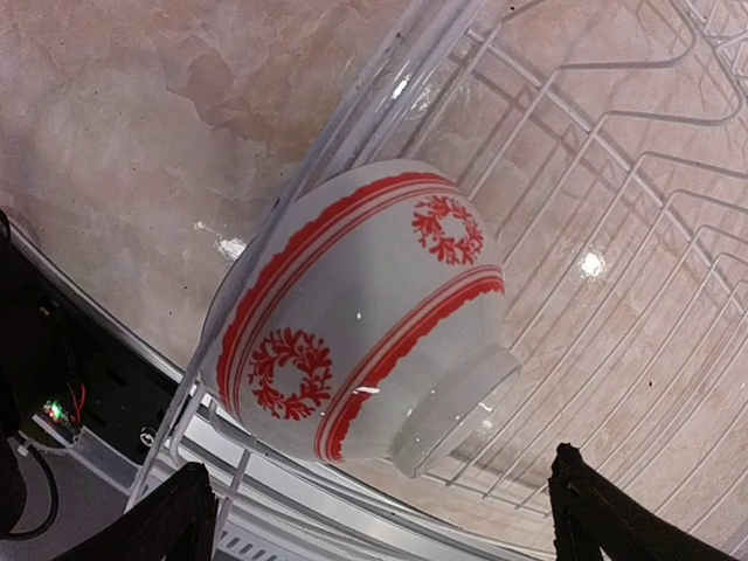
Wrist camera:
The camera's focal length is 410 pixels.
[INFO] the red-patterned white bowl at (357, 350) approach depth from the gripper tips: 16 mm
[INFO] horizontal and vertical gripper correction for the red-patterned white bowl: Left: 5 mm, up: 31 mm
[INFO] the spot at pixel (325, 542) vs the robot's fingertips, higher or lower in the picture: Lower
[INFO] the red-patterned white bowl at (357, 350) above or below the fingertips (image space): Above
